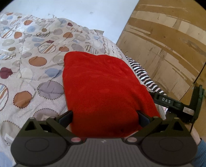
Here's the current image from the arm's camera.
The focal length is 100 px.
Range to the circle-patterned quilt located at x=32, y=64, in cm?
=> 21.2 cm
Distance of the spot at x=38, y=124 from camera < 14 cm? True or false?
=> true
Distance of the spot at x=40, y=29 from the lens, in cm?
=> 37.0 cm
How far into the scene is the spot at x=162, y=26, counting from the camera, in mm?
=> 715 mm
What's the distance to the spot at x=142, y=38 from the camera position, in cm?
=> 99.1 cm
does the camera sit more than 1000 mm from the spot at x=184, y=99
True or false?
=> false
